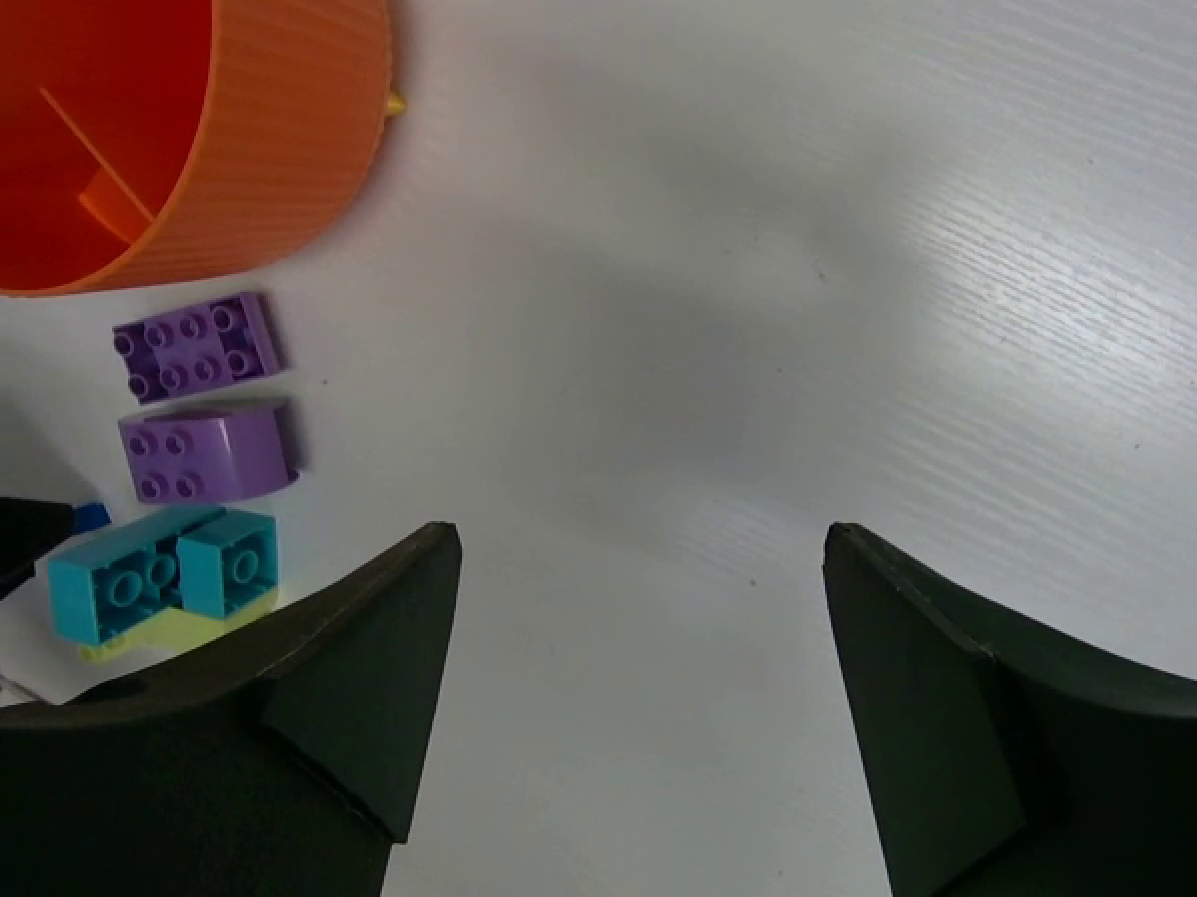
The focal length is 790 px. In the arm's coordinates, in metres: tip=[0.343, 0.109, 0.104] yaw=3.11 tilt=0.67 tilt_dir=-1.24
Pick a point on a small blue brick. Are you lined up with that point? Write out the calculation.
Small blue brick: at (228, 558)
Spot straight below the gripper: (737, 410)
Gap right in the image ~ -0.194 m
Gap up in the image ~ -0.065 m
Image right, in the arm's axes = (cos(yaw), sin(yaw)) = (cos(3.11), sin(3.11)) = (-1.000, 0.032)
Image up, in the arm's axes = (-sin(yaw), cos(yaw)) = (-0.032, -1.000)
Move = gap right * image right + gap up * image up = -0.194 * (-1.000, 0.032) + (-0.065) * (-0.032, -1.000) = (0.196, 0.059) m
New position = tip + move = (0.343, 0.109) + (0.196, 0.059) = (0.539, 0.168) m
Distance to move = sqrt(0.196**2 + 0.059**2) = 0.205 m
Lined up (within 0.02 m)? 0.205 >= 0.02, so no
